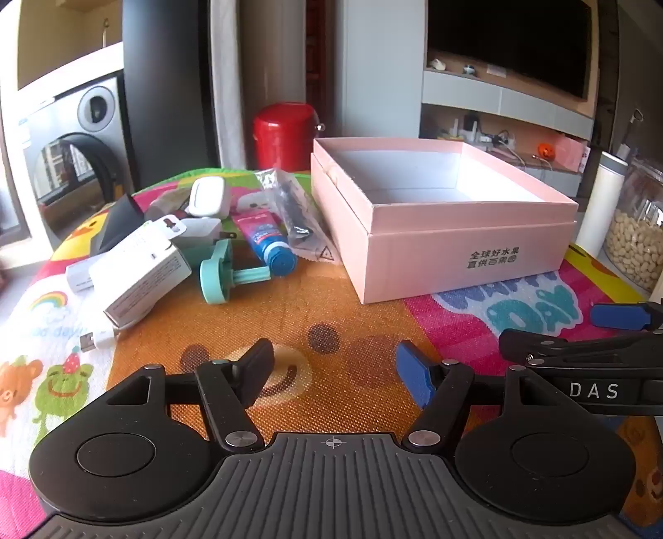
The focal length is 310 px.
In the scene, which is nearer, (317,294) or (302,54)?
(317,294)

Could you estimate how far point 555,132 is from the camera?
6.081 ft

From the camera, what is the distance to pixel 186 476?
0.046 meters

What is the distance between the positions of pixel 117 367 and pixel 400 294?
18.7cm

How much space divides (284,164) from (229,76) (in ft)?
1.324

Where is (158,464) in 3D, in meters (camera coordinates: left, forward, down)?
(0.036, 0.047, 0.039)

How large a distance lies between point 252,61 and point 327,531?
4.832 feet

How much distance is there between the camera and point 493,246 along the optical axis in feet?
0.636

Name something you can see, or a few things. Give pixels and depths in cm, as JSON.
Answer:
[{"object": "red pot", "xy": [286, 137], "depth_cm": 103.6}, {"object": "pink cardboard box", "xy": [448, 249], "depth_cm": 18.7}, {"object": "pink-and-blue tube", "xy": [267, 241], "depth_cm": 22.2}, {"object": "USB plug", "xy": [93, 340], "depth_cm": 15.5}, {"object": "white charger", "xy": [207, 199], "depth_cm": 28.1}, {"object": "teal plastic reel", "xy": [220, 274], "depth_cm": 18.4}]

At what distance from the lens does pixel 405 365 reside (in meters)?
0.128

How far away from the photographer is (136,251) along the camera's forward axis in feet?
0.617

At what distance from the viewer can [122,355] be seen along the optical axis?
15.5 centimetres

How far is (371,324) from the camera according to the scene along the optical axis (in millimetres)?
185

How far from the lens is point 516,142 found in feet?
6.425

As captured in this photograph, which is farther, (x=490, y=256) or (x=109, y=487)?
(x=490, y=256)

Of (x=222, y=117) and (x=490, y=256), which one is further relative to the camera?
(x=222, y=117)

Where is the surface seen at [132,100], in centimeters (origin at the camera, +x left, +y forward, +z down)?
(74.5, 84.5, -64.7)

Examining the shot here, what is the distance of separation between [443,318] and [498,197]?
0.196 m
